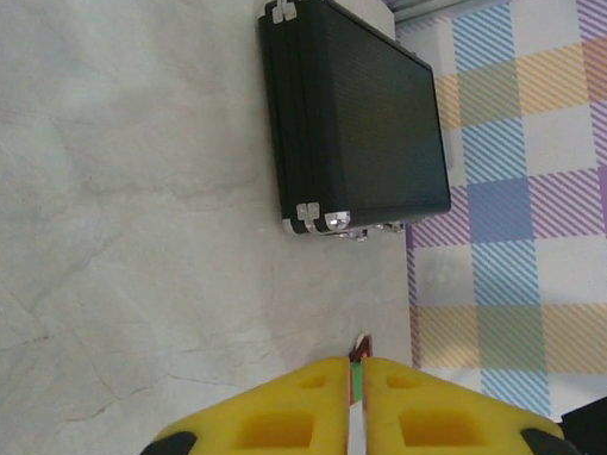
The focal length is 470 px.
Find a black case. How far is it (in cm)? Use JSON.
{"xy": [360, 159], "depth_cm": 41.3}
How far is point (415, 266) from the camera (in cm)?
71.1
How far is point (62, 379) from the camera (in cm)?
24.3
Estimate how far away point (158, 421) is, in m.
0.289
